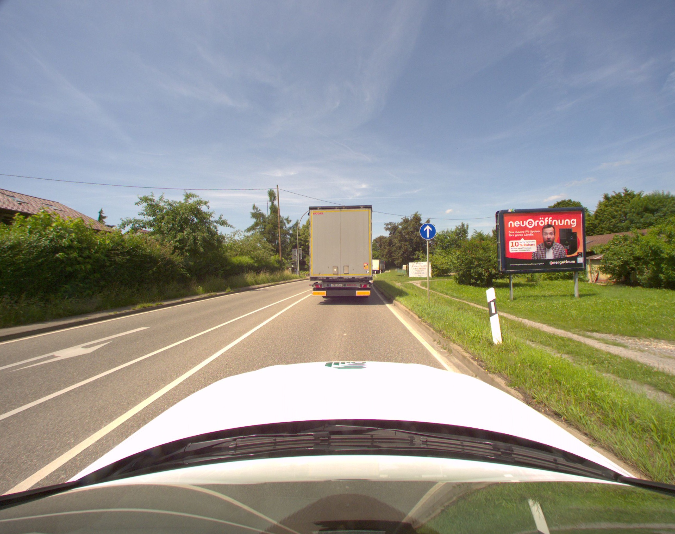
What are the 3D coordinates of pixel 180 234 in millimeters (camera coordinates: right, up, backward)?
(-9177, 1727, -14282)

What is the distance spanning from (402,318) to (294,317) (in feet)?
10.7

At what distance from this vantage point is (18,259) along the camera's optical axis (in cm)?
720

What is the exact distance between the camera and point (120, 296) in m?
9.96

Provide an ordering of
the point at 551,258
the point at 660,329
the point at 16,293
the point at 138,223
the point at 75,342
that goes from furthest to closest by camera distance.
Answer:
the point at 138,223 → the point at 551,258 → the point at 16,293 → the point at 660,329 → the point at 75,342

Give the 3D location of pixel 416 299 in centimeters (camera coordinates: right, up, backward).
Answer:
(271, -123, -928)

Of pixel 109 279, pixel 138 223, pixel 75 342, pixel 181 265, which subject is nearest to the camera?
pixel 75 342

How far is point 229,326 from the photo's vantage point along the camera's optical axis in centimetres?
669

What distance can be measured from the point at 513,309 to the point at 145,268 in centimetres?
1571

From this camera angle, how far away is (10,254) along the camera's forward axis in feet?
23.3

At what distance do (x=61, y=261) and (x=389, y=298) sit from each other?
12.1m

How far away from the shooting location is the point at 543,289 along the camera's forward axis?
15168 mm

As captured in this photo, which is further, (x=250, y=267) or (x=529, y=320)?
(x=250, y=267)

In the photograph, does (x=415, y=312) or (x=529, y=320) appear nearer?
(x=415, y=312)

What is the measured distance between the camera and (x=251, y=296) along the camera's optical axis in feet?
45.6

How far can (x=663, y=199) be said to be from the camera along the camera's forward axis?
1290 inches

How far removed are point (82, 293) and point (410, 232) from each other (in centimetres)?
3096

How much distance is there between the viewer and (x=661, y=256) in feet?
41.1

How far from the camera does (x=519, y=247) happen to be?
37.1ft

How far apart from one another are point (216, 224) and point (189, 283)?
4.01m

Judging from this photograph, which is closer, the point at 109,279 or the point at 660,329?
the point at 660,329

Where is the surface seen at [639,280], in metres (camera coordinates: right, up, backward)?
(16.59, -0.82, -14.07)

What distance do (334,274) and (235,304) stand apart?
4.45m
